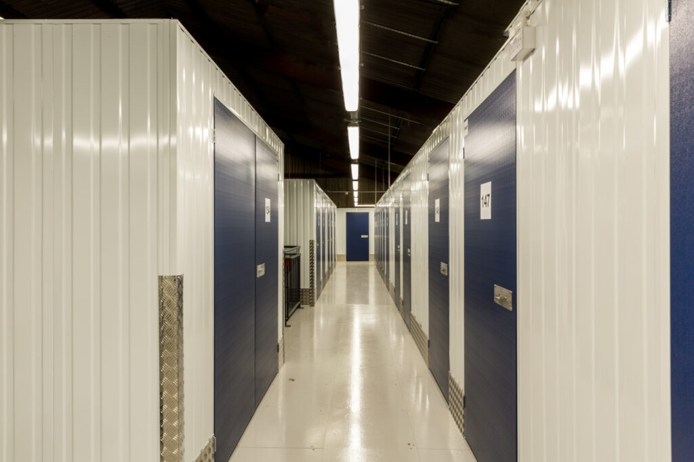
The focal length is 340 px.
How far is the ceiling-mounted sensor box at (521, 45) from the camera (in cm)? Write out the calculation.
Edges: (522, 26), (521, 61)
Real size ≈ 17.8 cm
Size in pixels = √((522 − 521)² + (61 − 26)²) = 35 px
Distance = focal length × real size / size in pixels = 340 × 17.8 / 35 = 172.9 cm
